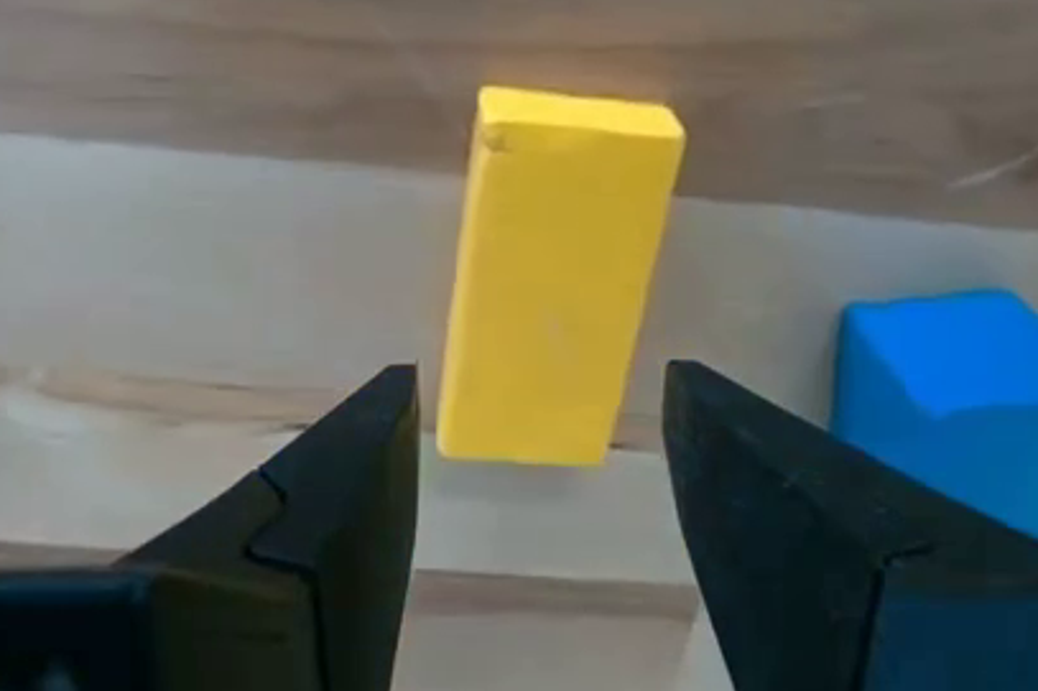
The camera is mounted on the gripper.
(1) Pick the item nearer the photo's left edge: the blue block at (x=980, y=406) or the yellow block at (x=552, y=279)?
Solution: The yellow block
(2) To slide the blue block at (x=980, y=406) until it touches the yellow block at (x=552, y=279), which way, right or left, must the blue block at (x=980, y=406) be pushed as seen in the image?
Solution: Left
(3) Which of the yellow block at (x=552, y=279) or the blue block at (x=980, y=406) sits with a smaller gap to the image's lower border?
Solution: The blue block
